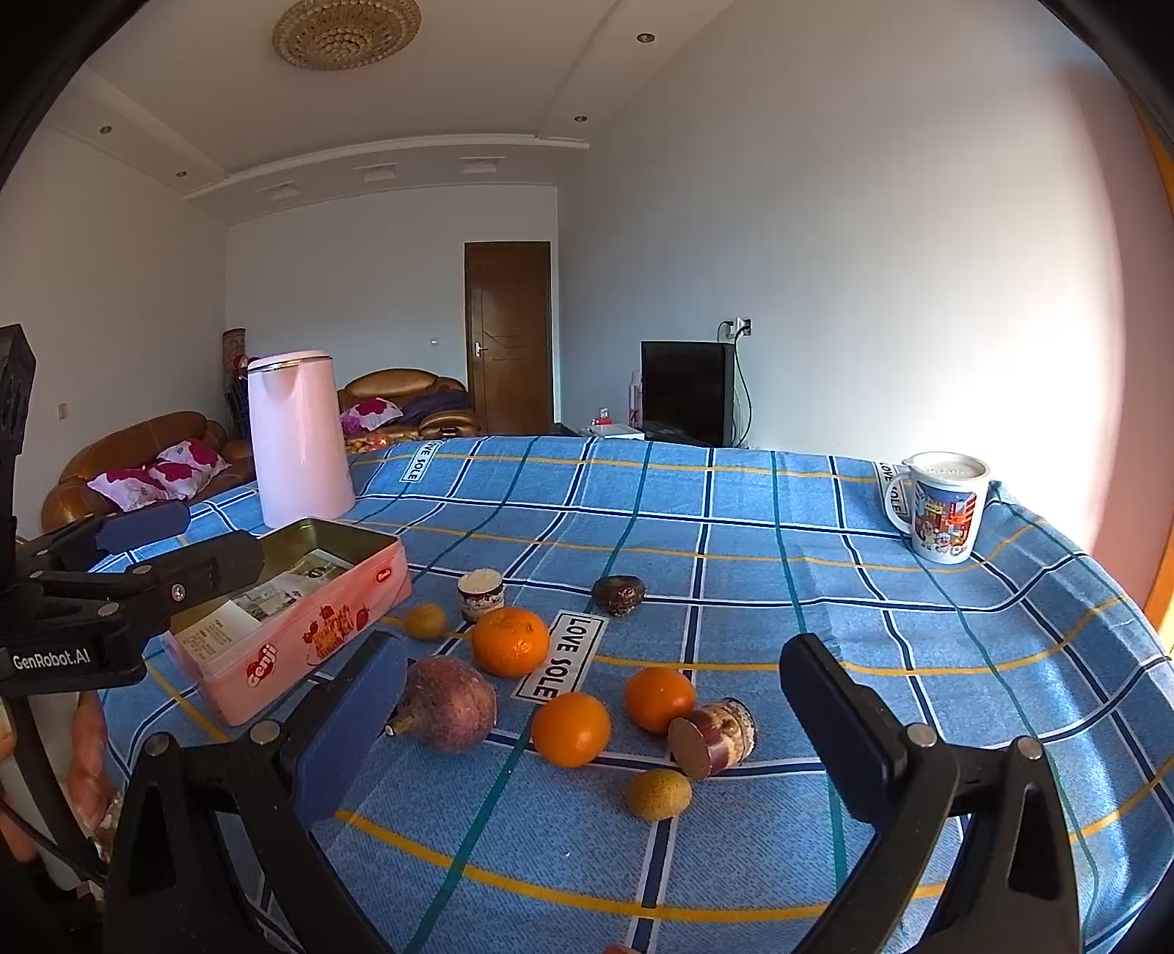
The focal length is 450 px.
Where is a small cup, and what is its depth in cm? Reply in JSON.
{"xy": [483, 588], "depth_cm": 30.8}
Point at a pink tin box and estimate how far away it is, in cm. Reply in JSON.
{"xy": [246, 647], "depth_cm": 20.0}
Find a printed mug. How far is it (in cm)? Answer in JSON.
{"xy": [935, 501], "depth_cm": 35.0}
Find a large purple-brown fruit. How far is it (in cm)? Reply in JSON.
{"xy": [446, 710], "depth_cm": 18.3}
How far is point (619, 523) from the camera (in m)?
0.48
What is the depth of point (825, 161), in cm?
104.7
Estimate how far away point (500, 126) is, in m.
2.63
